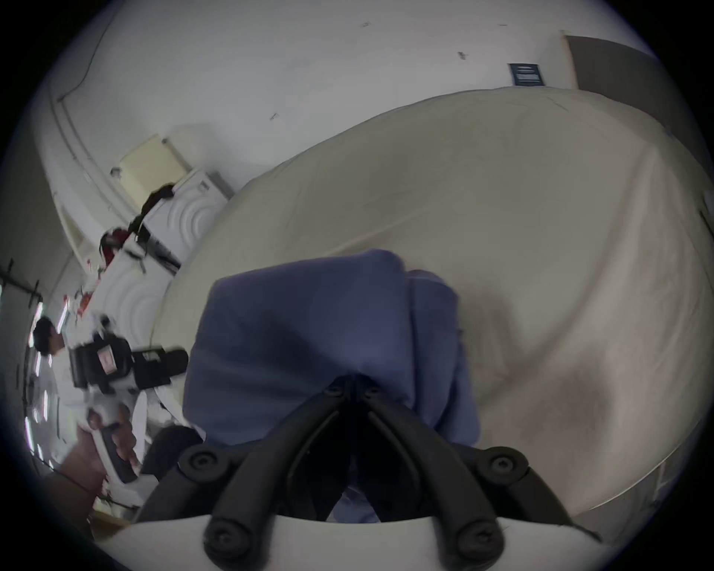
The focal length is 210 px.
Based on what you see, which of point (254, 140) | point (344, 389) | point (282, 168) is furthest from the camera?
point (254, 140)

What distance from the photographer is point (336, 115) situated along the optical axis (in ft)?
2.713

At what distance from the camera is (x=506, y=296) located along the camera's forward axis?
0.114 metres

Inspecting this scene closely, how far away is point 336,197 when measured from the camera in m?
0.288

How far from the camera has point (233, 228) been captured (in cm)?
47.0

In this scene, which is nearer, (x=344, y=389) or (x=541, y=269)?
(x=344, y=389)

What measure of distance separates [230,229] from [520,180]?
0.606 meters

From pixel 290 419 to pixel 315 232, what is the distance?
223 millimetres

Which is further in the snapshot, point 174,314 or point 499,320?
point 174,314

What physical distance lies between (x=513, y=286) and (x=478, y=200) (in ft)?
0.317

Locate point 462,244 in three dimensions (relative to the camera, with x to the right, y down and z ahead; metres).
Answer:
(0.083, -0.032, 0.150)

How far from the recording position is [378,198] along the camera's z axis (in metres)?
0.237

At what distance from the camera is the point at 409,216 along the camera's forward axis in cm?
19.5

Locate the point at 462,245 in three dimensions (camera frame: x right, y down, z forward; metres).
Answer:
(0.083, -0.032, 0.150)

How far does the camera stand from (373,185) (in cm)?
26.0

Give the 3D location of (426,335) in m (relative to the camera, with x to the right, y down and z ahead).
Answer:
(0.035, 0.025, 0.103)

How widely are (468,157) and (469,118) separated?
7.87 inches

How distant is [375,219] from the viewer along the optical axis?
0.215m

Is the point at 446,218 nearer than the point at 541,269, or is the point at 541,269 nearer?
the point at 541,269

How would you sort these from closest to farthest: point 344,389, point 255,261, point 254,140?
point 344,389 → point 255,261 → point 254,140

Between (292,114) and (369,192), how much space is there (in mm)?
1031

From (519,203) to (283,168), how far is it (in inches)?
28.11

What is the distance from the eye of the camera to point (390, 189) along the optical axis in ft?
0.784
